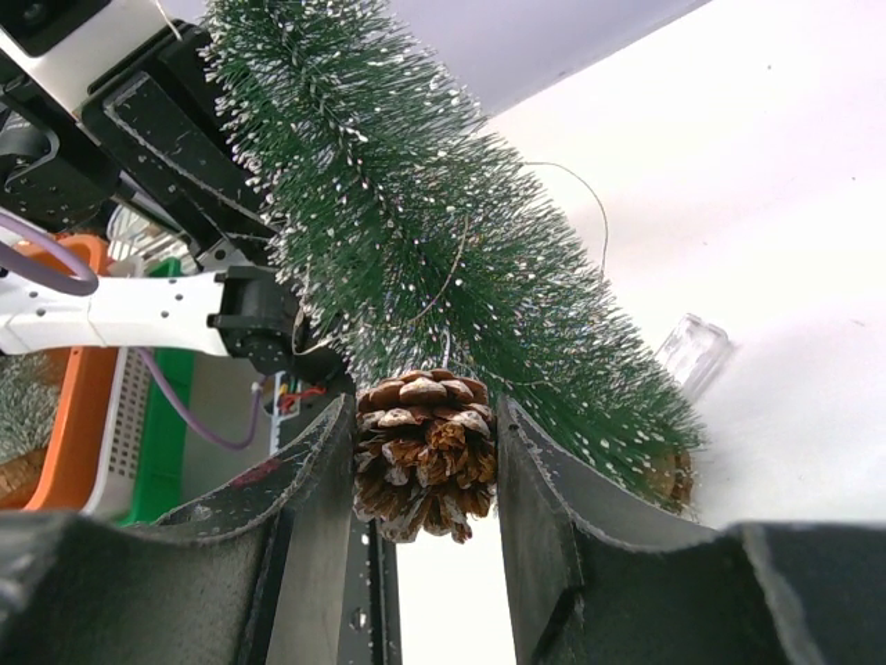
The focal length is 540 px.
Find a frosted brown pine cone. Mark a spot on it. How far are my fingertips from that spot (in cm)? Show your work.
Where the fingertips would meet: pixel (429, 411), depth ≈ 14.9 cm
Frosted brown pine cone: pixel (424, 466), depth ≈ 12.3 cm
Ahead = object depth - fingertip depth = 12.3 - 14.9 = -2.6 cm
Right of the fingertips ≈ -0.1 cm
Down from the fingertips ≈ 0.9 cm
Straight-line distance = √(ahead² + right² + down²) = √((-2.6)² + (-0.1)² + 0.9²) = 2.8 cm
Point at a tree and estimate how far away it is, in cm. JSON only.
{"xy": [443, 262], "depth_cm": 17.9}
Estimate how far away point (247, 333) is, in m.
0.477
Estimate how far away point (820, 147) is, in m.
0.418
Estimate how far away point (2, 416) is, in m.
0.559
